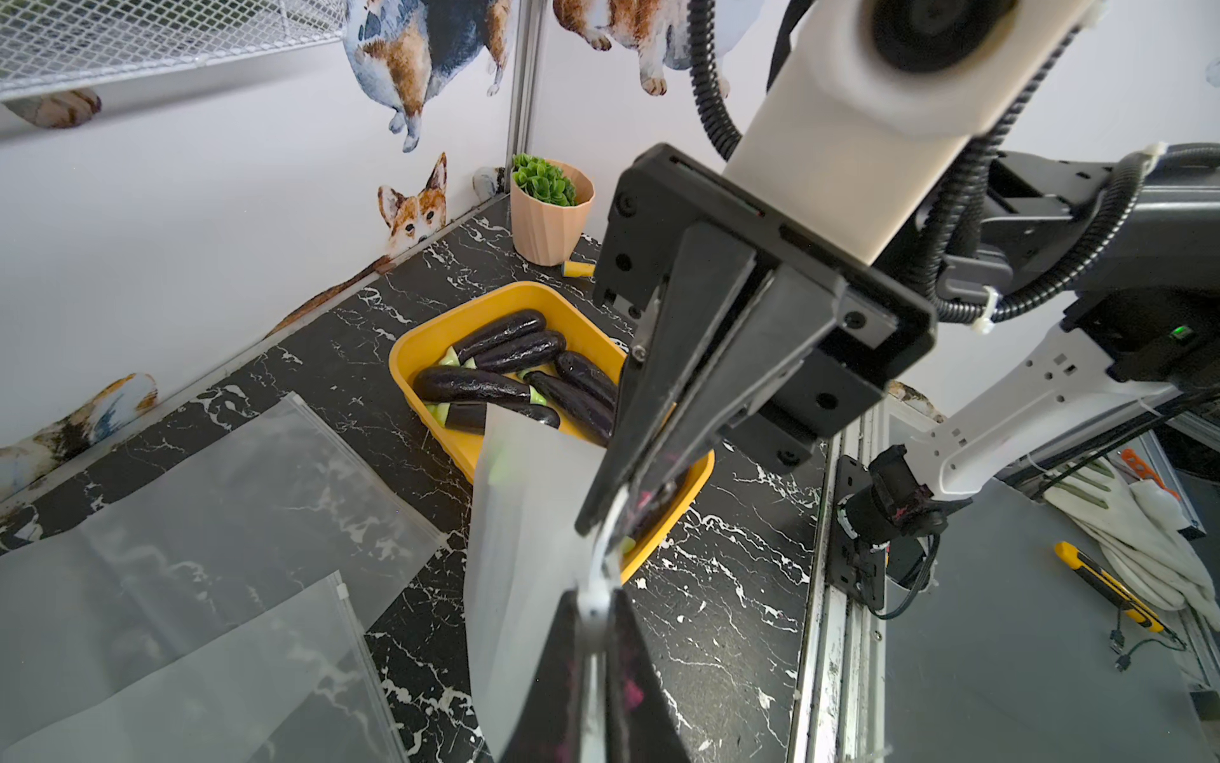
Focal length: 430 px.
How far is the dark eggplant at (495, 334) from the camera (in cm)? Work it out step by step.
Physical size ≈ 12.7 cm
Endpoints: (454, 352), (542, 315)
Size in the image = √((542 - 454)² + (352 - 315)²) = 95 px
Depth = focal length · physical size / size in the image = 430 · 12.7 / 95 = 57.5 cm
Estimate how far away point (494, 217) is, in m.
0.780
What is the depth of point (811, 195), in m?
0.121
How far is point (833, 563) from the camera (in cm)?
52.5
